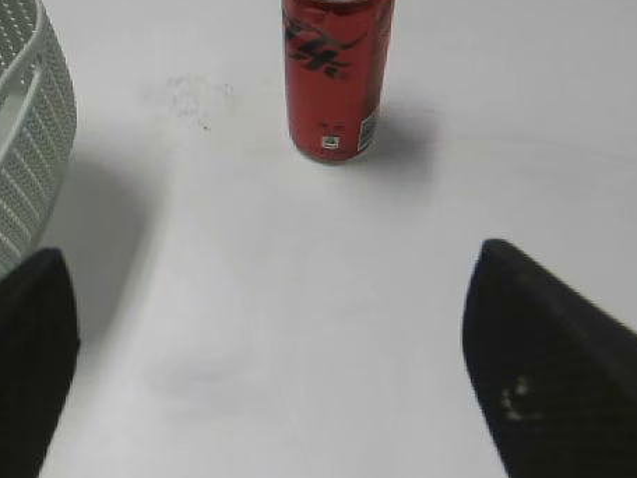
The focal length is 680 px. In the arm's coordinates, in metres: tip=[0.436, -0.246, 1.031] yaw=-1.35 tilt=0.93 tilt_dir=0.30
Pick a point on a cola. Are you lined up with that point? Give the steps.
Cola: at (337, 39)
Where the gripper would land if lowered vertically: (318, 449)
Offset right in the image: about 0.018 m
Offset up in the image: about 0.158 m
Image right, in the arm's axes = (cos(yaw), sin(yaw)) = (cos(-1.35), sin(-1.35)) = (0.219, -0.976)
Image up, in the arm's axes = (-sin(yaw), cos(yaw)) = (0.976, 0.219)
Move = offset right * image right + offset up * image up = 0.018 * (0.219, -0.976) + 0.158 * (0.976, 0.219) = (0.158, 0.017) m
Goal = tip + move = (0.436, -0.246) + (0.158, 0.017) = (0.594, -0.229) m
Distance to move = sqrt(0.158^2 + 0.017^2) = 0.159 m
Lined up (within 0.02 m)? 0.159 >= 0.02, so no
